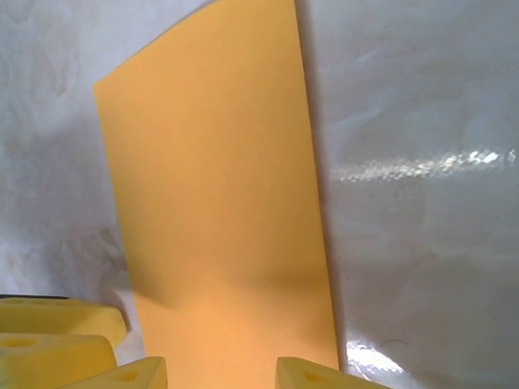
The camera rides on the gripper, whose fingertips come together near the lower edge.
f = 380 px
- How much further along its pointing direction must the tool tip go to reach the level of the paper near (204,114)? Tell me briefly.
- It's 5.5 centimetres.
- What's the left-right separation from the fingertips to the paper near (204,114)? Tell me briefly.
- From here, 0.5 centimetres to the left.
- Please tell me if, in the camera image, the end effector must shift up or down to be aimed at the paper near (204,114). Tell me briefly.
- Go up to aim at the paper near (204,114).
